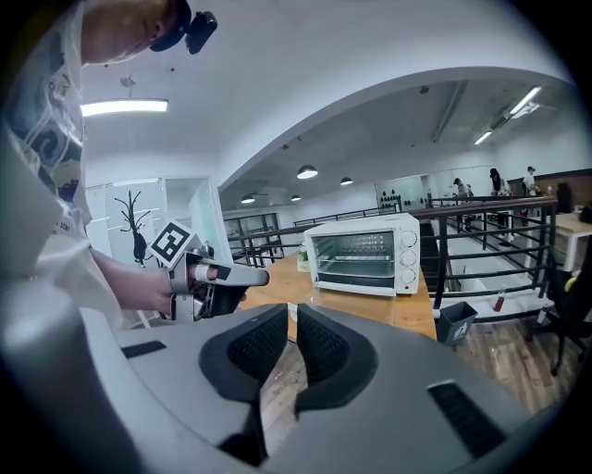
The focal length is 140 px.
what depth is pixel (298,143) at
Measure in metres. 3.34 m
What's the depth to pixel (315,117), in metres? 1.30 m
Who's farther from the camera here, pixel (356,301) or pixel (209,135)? pixel (209,135)
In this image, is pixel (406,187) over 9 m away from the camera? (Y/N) N
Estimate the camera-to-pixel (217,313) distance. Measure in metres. 0.21 m
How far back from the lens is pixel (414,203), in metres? 4.77 m
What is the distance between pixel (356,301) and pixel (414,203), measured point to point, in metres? 6.69 m
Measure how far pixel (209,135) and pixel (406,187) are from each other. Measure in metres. 7.06 m
